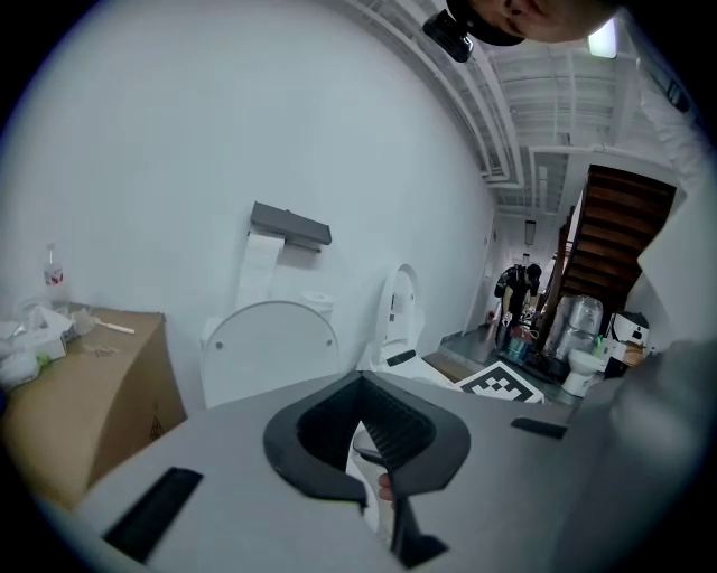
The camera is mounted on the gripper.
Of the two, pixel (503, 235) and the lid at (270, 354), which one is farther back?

Pixel (503, 235).

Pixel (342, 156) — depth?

It's 0.634 meters away.

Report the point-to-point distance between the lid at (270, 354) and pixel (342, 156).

Just about 0.794 meters.

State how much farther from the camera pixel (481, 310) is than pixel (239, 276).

Roughly 2.196 meters farther from the camera.

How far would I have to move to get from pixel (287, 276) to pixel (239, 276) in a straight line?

Roughly 0.178 meters.

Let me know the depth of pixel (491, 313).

Around 3.491 meters.

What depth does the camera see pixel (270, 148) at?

Approximately 0.467 meters.

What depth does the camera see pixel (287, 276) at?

0.632 meters, roughly.

